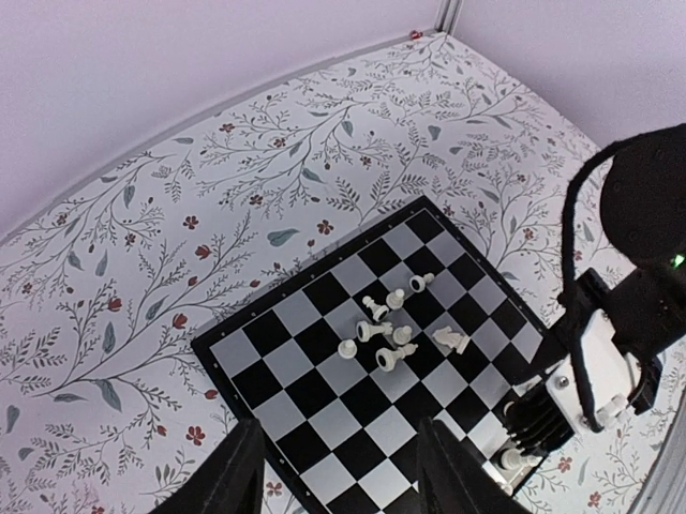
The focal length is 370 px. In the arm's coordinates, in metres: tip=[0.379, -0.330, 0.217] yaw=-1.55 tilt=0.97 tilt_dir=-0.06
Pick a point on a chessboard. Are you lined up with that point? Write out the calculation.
Chessboard: at (339, 418)
Going straight down, the gripper lands at: (314, 439)
Gap right in the image ≈ 0.020 m
Gap up in the image ≈ 0.019 m
Image right, in the arm's axes = (cos(yaw), sin(yaw)) = (cos(-1.55), sin(-1.55)) = (0.021, -1.000)
Image up, in the arm's axes = (-sin(yaw), cos(yaw)) = (1.000, 0.021)
Move = gap right * image right + gap up * image up = 0.020 * (0.021, -1.000) + 0.019 * (1.000, 0.021) = (0.019, -0.020) m
New position = tip + move = (0.379, -0.330) + (0.019, -0.020) = (0.398, -0.350) m
Distance to move = sqrt(0.019^2 + (-0.020)^2) = 0.028 m
Lined up (within 0.02 m)? 0.028 >= 0.02, so no
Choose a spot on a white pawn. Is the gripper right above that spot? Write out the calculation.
White pawn: at (368, 331)
Going straight down, the gripper lands at: (314, 439)
Gap right in the image ≈ 0.042 m
Gap up in the image ≈ 0.088 m
Image right, in the arm's axes = (cos(yaw), sin(yaw)) = (cos(-1.55), sin(-1.55)) = (0.021, -1.000)
Image up, in the arm's axes = (-sin(yaw), cos(yaw)) = (1.000, 0.021)
Move = gap right * image right + gap up * image up = 0.042 * (0.021, -1.000) + 0.088 * (1.000, 0.021) = (0.089, -0.040) m
New position = tip + move = (0.379, -0.330) + (0.089, -0.040) = (0.468, -0.370) m
Distance to move = sqrt(0.089^2 + (-0.040)^2) = 0.098 m
Lined up (within 0.02 m)? 0.098 >= 0.02, so no
